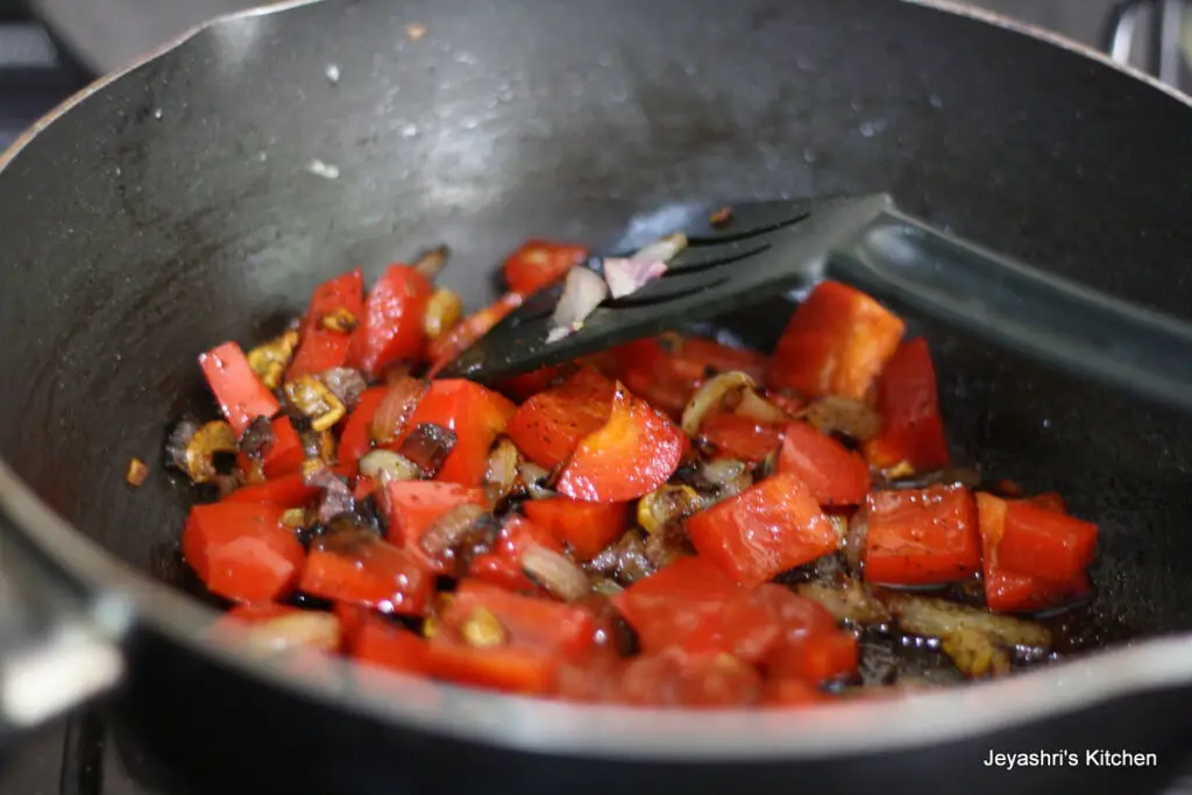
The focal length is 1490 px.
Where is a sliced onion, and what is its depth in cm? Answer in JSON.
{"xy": [963, 619], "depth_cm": 28.0}
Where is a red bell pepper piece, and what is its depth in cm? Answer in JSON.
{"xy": [764, 531], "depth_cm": 27.6}
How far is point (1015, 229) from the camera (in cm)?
31.7
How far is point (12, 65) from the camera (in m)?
0.38
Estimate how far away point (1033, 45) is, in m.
0.30
